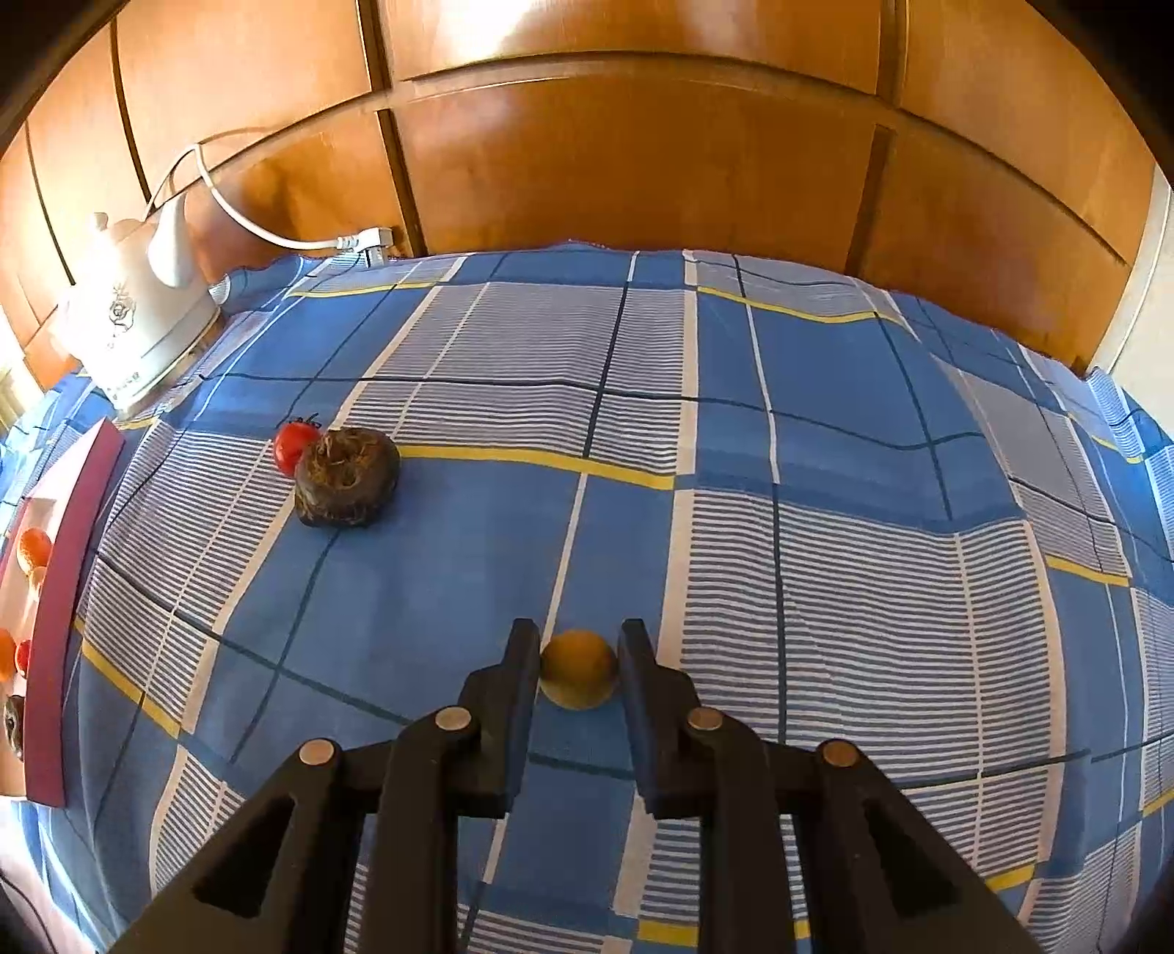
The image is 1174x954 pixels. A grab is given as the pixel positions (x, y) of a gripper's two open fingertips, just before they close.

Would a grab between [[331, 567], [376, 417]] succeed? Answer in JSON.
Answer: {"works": true}

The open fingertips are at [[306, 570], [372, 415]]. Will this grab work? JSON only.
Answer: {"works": true}

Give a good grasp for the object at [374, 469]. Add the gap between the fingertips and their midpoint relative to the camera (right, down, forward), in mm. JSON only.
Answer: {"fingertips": [[289, 489], [420, 478]], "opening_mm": 68, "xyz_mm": [-96, -12, 173]}

